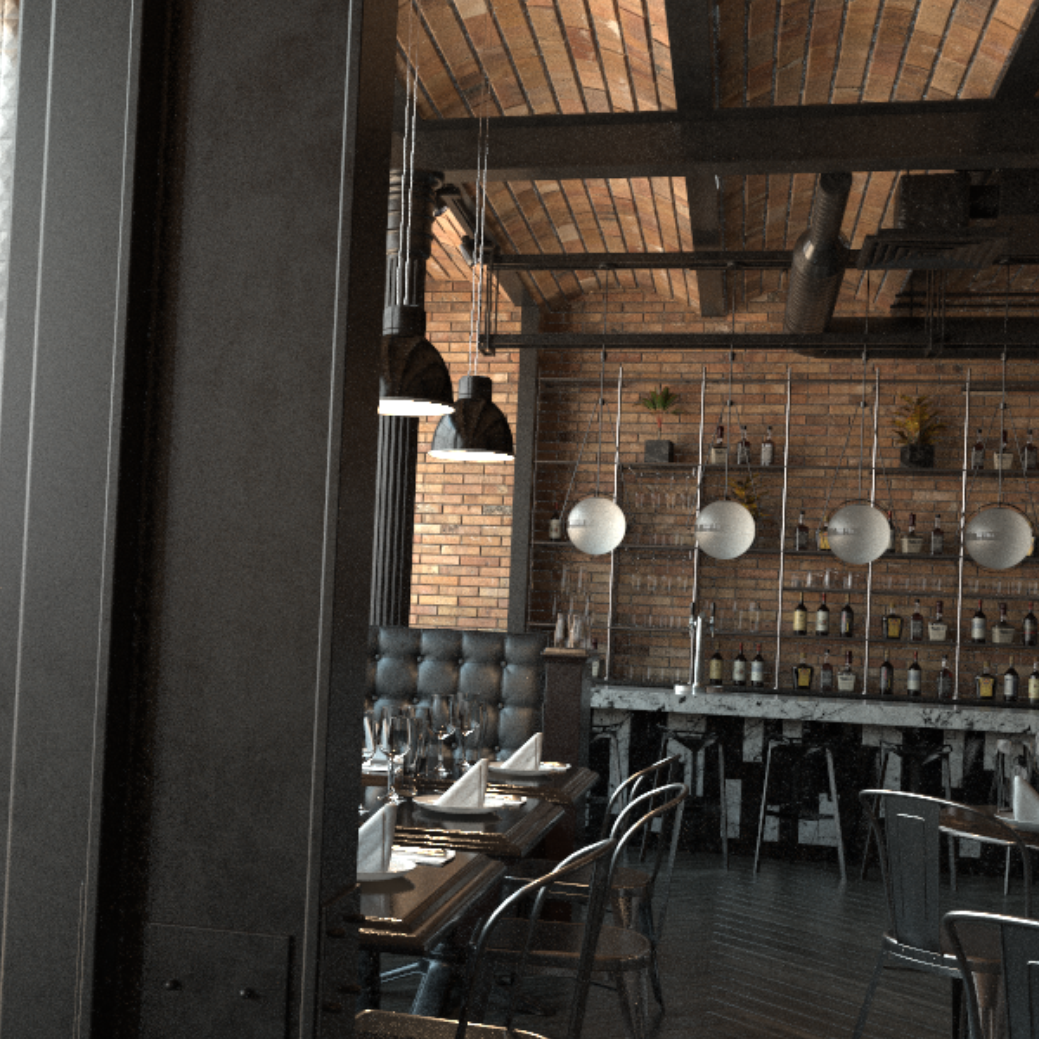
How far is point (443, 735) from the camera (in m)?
4.847
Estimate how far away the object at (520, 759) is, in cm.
498.7
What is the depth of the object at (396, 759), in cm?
406.2
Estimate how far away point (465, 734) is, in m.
5.091
